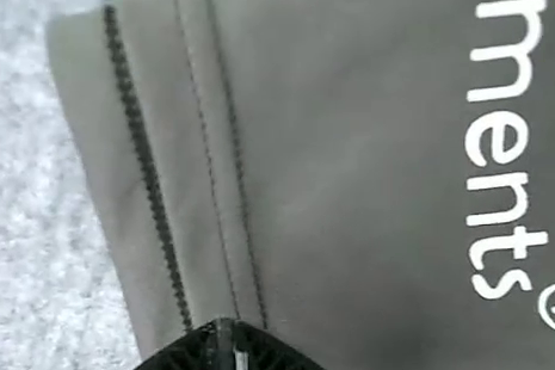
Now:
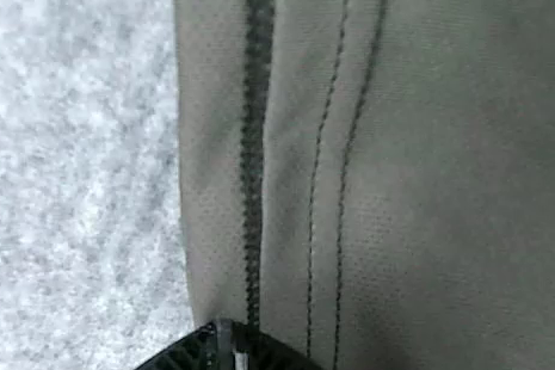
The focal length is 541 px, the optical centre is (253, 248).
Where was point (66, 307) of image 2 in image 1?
[28, 272]
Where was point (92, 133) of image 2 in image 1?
[37, 110]
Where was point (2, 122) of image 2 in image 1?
out of view
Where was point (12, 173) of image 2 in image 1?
out of view
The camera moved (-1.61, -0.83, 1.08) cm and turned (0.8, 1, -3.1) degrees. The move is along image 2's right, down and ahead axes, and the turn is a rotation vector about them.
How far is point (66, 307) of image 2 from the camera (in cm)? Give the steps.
In image 1: (28, 272)
Lens distortion: small
With the camera's turn undone = (28, 272) rotated by (-0.8, -1, 3.1) degrees = (16, 267)
Disparity in x = 16 - 66 = -50 px
Pixels from centre = 16 - 253 = -237 px
Depth = (focal length * move right - pixels from centre * move ahead) / disparity = (541 * (-1.61) - (-237) * 1.08) / (-50) = (-871.01 - (-255.96)) / (-50) = -615.05 / (-50) = 12.3 cm
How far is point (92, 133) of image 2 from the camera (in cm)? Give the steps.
In image 1: (37, 110)
Lens distortion: small
With the camera's turn undone = (37, 110) rotated by (-0.8, -1, 3.1) degrees = (34, 105)
Disparity in x = 34 - 92 = -58 px
Pixels from centre = 34 - 253 = -219 px
Depth = (focal length * move right - pixels from centre * move ahead) / disparity = (541 * (-1.61) - (-219) * 1.08) / (-58) = (-871.01 - (-236.52)) / (-58) = -634.49 / (-58) = 10.9 cm
